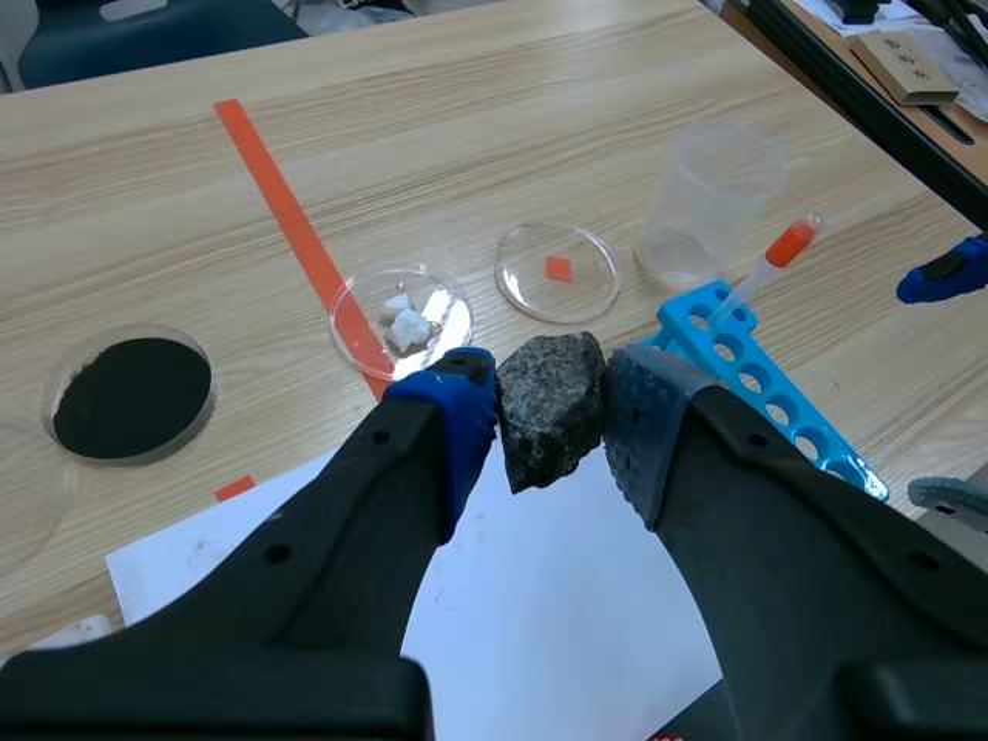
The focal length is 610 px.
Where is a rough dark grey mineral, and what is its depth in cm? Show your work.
Pixel: (550, 394)
Edges: (543, 335), (565, 475)
Span in pixels = sqrt((565 - 543)^2 + (475 - 335)^2) = 142 px
Physical span: about 3.6 cm
Distance from the camera = focal length * physical span / span in pixels = 610 * 3.6 / 142 = 15.5 cm
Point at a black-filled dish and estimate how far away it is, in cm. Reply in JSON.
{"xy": [131, 397], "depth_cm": 34.2}
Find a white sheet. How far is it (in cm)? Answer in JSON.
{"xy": [575, 595], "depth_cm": 32.3}
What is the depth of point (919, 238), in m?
0.53
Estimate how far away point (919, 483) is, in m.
0.23
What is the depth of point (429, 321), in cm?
40.1
